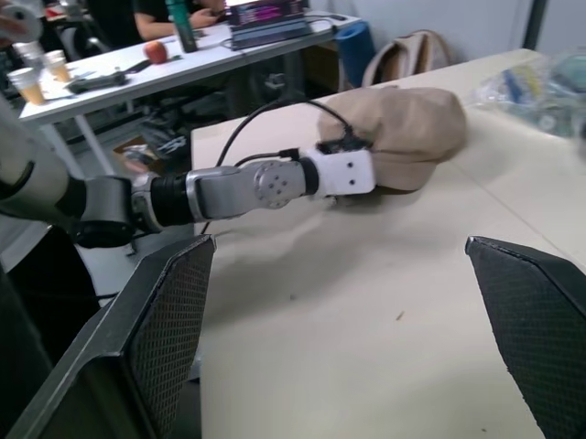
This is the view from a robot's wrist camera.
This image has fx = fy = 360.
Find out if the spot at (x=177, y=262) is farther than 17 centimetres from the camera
no
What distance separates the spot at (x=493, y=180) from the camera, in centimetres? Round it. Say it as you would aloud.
forty-nine centimetres
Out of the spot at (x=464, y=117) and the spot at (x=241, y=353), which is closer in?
the spot at (x=241, y=353)
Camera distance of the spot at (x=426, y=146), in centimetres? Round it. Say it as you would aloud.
forty-nine centimetres
